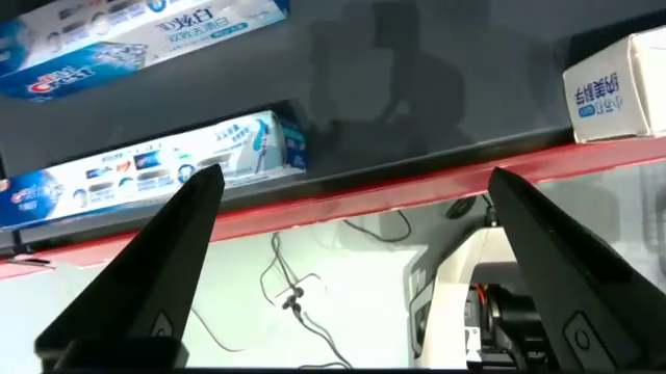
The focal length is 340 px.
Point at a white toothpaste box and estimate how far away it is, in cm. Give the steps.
Location: (616, 82)
Endpoints: (613, 43), (621, 139)
Size in the image = sqrt((621 - 613)^2 + (139 - 43)^2) = 96 px
Real size: about 4.0 cm
Depth = focal length * real size / size in the image = 340 * 4.0 / 96 = 14.2 cm
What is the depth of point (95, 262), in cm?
28.7
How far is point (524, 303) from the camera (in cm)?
85.4
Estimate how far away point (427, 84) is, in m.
0.20
